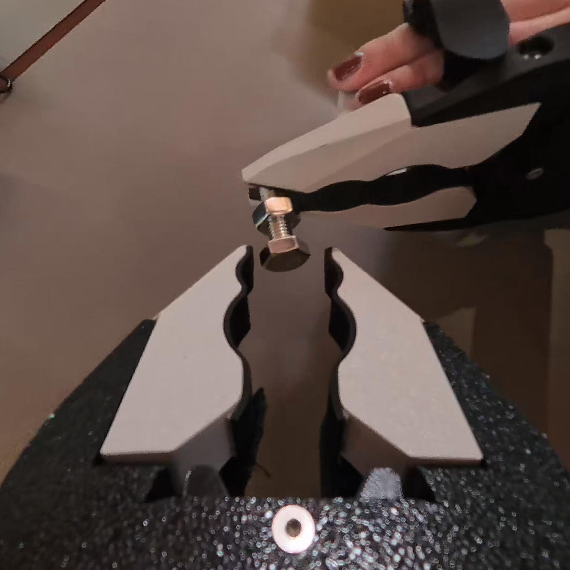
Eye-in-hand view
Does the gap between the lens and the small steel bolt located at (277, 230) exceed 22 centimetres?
No
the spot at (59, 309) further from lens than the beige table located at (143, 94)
No
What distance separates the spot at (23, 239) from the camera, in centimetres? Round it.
25 centimetres
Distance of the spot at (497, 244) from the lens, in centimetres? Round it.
21 centimetres
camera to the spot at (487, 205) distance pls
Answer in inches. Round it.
6 inches
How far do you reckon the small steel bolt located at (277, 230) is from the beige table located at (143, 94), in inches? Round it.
9 inches
